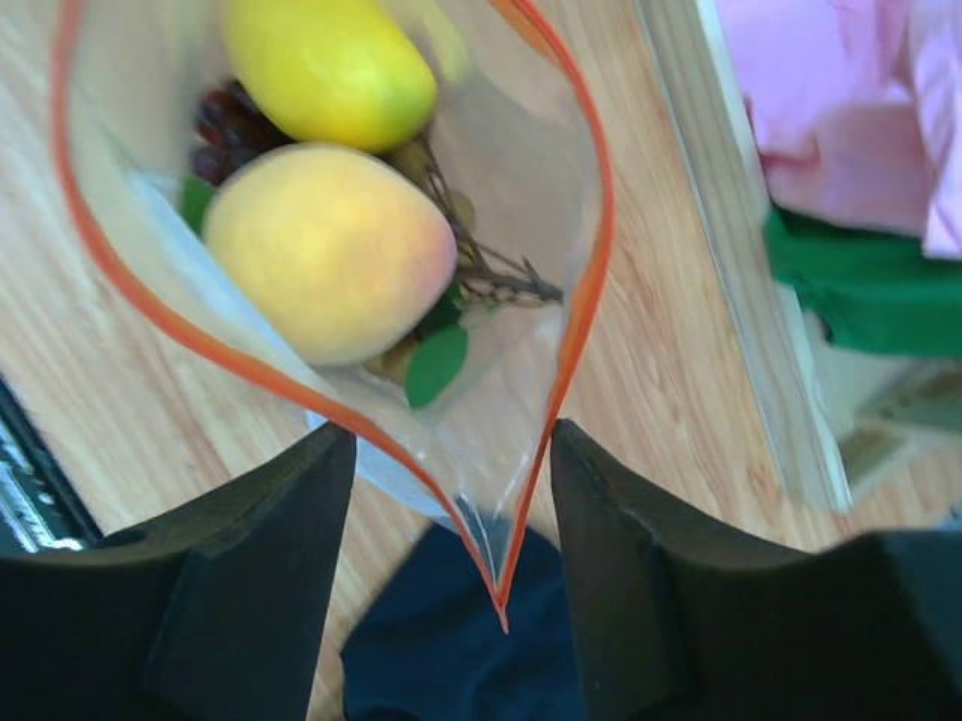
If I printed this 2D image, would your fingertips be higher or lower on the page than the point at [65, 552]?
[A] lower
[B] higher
[B] higher
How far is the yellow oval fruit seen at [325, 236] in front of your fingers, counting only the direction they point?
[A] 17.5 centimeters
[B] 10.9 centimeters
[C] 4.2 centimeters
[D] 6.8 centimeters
[D] 6.8 centimeters
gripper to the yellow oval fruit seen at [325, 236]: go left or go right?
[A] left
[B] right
[A] left
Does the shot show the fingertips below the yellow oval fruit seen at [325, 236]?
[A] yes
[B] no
[A] yes
